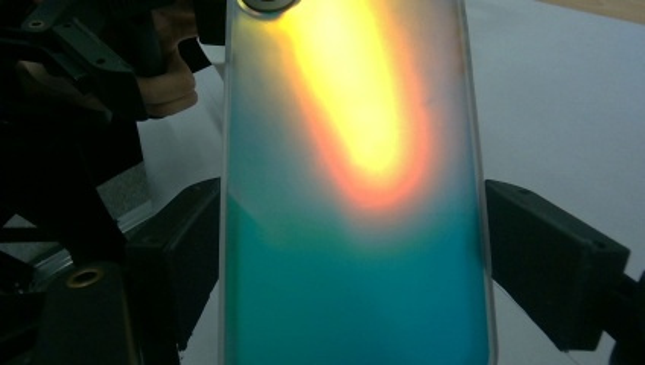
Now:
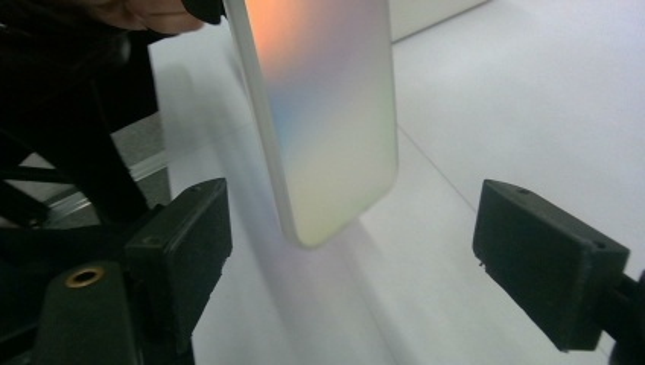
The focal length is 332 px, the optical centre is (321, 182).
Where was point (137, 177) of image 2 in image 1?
[125, 228]
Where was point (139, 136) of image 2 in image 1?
[125, 186]
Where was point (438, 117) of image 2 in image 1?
hidden
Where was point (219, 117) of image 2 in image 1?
[200, 163]
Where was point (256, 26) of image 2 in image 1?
moved
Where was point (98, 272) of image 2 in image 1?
on the gripper
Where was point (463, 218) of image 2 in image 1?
hidden
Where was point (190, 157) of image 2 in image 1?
hidden
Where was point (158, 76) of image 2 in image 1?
[141, 129]
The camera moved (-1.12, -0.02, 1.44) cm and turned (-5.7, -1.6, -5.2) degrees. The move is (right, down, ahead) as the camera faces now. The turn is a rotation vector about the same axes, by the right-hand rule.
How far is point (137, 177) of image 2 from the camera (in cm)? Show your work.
In image 1: (125, 228)
Lens distortion: small
With the camera's turn undone = (125, 228) rotated by (5.7, 1.6, 5.2) degrees = (137, 177)
Shift in x = 137 - 137 = 0 px, too small to triangulate
Depth ≈ 146.6 cm
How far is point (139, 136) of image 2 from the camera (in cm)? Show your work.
In image 1: (125, 186)
Lens distortion: small
With the camera's turn undone = (125, 186) rotated by (5.7, 1.6, 5.2) degrees = (138, 136)
Shift in x = 138 - 139 = -1 px, too small to triangulate
Depth ≈ 161.7 cm
